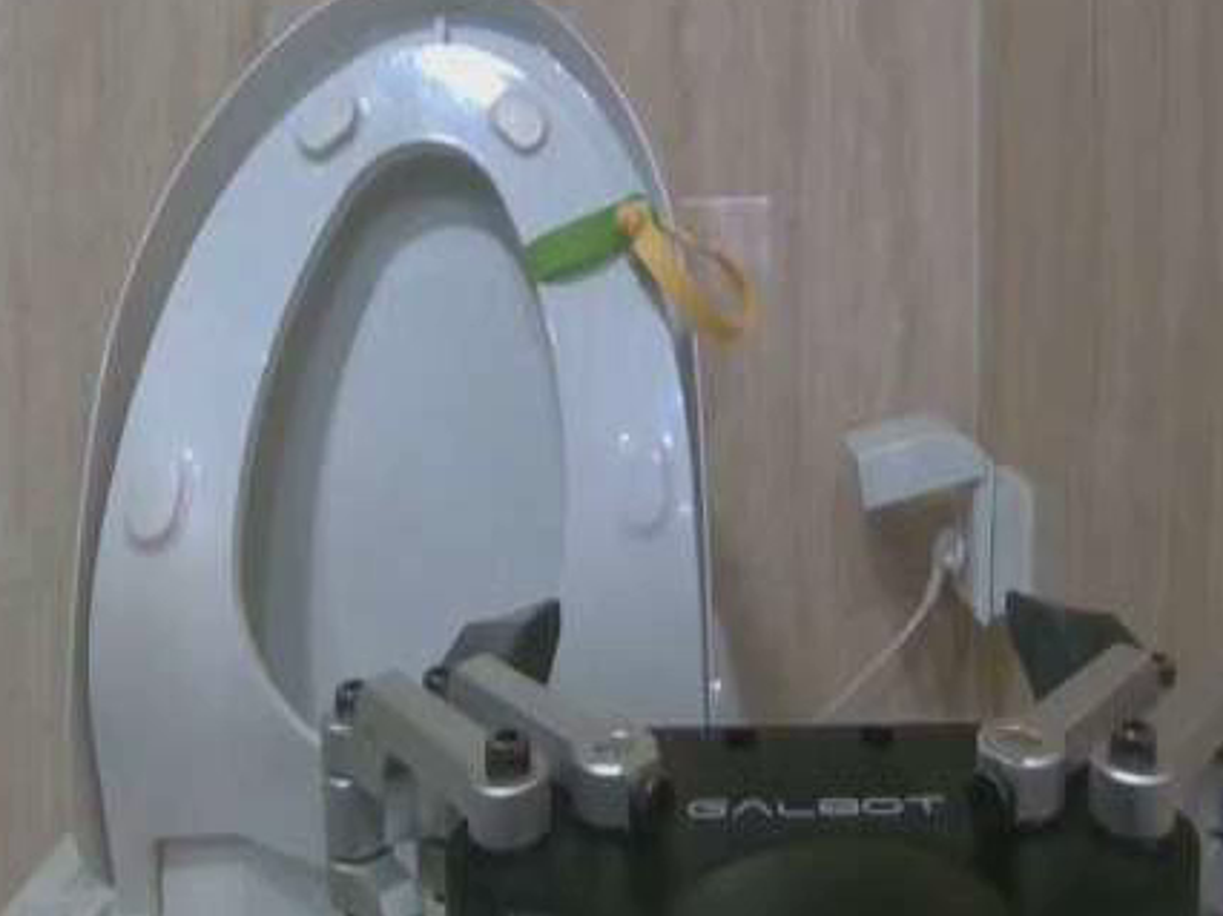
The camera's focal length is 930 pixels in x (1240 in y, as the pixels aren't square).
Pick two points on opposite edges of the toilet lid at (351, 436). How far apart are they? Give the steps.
Actual size ~ 36.5 cm
Opposite edges: (91, 449), (696, 421)
Size in the image = sqrt((696 - 91)**2 + (449 - 421)**2) = 606 px
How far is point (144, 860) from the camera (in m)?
0.573
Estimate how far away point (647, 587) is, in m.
0.567
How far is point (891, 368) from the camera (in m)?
0.961
